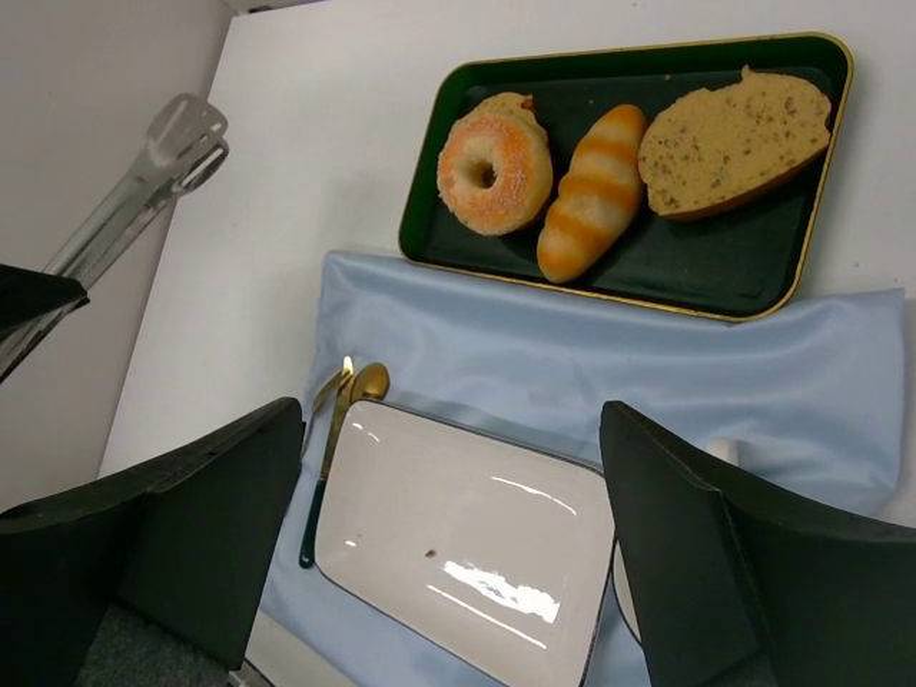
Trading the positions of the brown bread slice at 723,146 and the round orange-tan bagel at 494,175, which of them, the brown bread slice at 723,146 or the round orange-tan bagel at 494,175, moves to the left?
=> the brown bread slice
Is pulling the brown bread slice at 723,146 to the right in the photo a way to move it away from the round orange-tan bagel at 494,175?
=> yes
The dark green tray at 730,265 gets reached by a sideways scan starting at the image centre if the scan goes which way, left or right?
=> right
